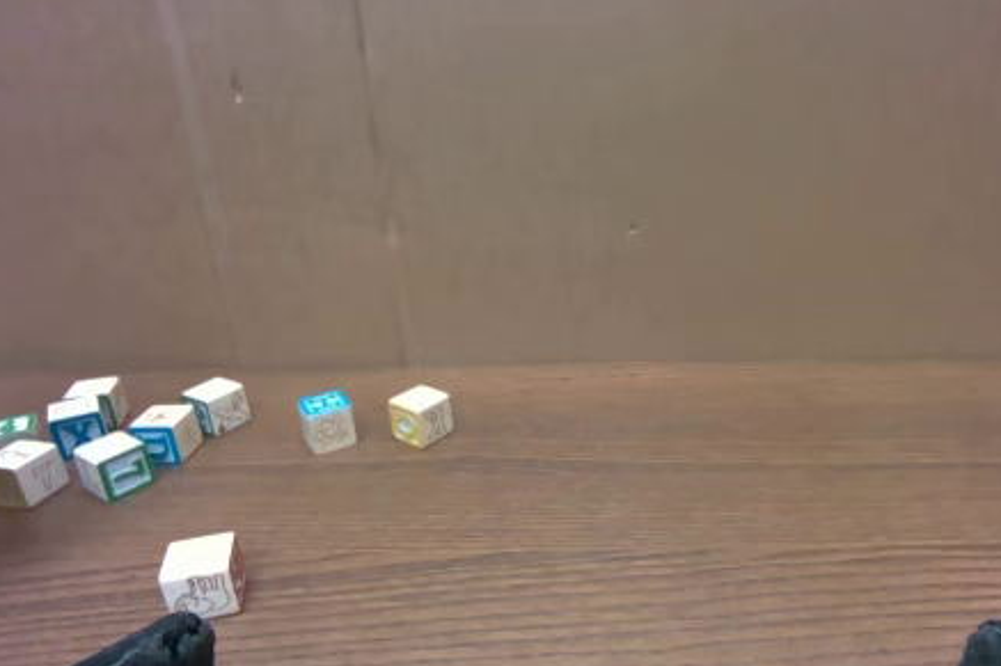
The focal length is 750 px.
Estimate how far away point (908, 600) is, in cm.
36.4
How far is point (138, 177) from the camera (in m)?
0.581
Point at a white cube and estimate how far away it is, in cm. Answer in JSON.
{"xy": [216, 399], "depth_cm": 52.3}
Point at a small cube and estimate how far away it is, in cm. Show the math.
Location: (420, 417)
Edges: (390, 416), (452, 416)
Span in the image = 452 - 390 = 62 px
Physical span ≈ 4.2 cm
Distance from the camera = focal length * physical span / span in the image = 750 * 4.2 / 62 = 50.8 cm
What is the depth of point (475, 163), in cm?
57.3
